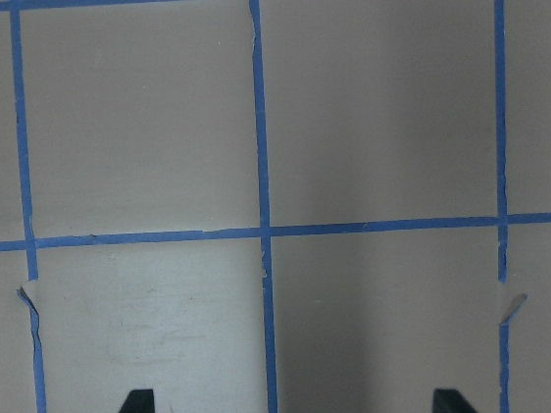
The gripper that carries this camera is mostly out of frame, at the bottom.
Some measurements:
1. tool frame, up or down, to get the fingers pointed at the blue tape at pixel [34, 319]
down
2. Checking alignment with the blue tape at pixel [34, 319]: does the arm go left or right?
left
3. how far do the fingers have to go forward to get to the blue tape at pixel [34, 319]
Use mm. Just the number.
303
